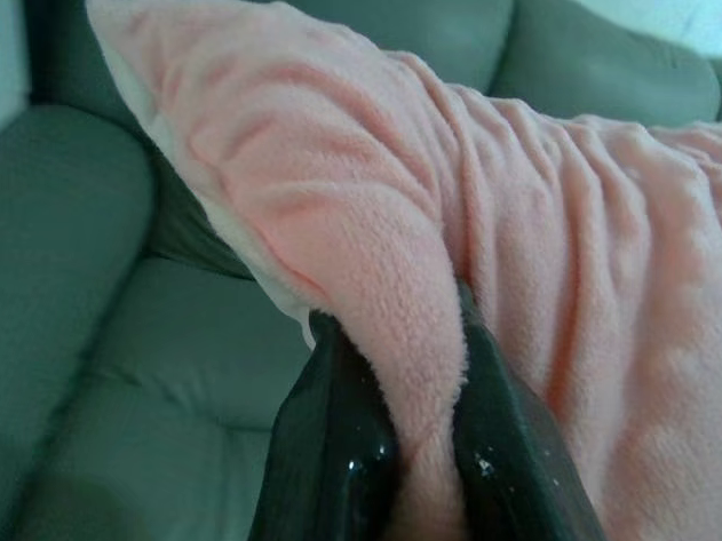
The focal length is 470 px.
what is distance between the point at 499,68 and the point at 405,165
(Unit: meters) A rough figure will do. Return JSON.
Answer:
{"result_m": 0.89}
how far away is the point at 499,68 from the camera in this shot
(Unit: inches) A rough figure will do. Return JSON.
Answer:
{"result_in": 34}
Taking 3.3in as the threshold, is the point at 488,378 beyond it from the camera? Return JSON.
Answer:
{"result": false}
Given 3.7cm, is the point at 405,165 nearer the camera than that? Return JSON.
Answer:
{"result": false}
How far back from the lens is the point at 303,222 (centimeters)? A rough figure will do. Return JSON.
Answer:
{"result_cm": 8}
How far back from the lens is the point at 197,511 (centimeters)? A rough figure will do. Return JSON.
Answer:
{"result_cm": 45}
